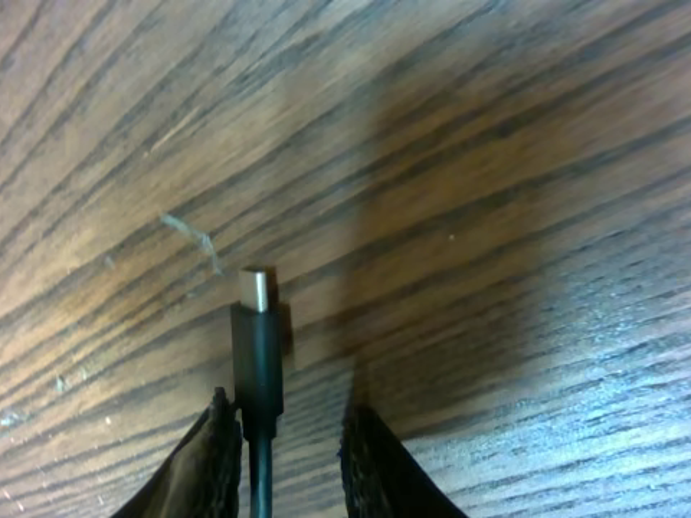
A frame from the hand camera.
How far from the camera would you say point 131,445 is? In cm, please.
Around 11.2 centimeters.
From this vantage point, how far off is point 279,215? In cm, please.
Around 8.5 centimeters.
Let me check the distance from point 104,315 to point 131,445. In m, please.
Around 0.036 meters.
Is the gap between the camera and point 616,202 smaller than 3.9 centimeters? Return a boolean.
False
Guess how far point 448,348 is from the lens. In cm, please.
Around 8.8 centimeters.
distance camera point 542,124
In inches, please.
Around 2.9 inches.
